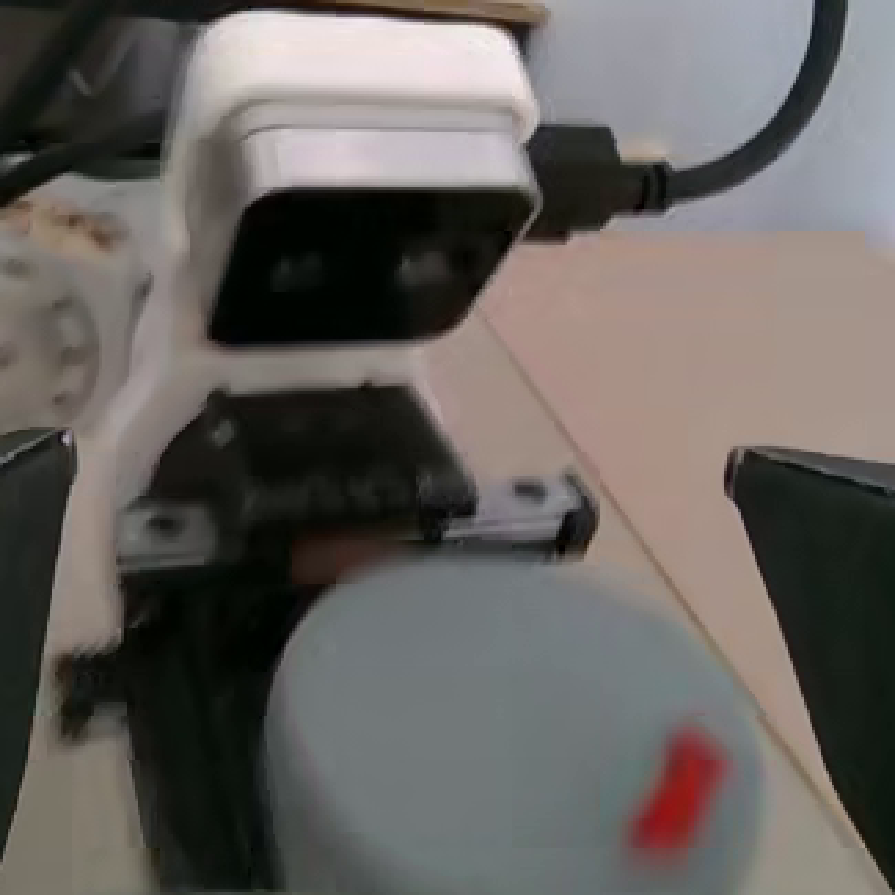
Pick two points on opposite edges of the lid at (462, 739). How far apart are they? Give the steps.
True span ≈ 4.8 cm
Opposite edges: (274, 674), (755, 842)
Apparent span = sqrt((755 - 274)^2 + (842 - 674)^2) = 509 px
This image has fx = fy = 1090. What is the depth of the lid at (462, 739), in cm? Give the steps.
Distance = focal length * true span / apparent span = 1090 * 4.8 / 509 = 10.3 cm
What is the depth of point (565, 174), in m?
0.166
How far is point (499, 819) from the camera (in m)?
0.097
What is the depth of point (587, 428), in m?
0.546
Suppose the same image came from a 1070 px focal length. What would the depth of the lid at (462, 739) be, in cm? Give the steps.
Distance = focal length * true span / apparent span = 1070 * 4.8 / 509 = 10.1 cm
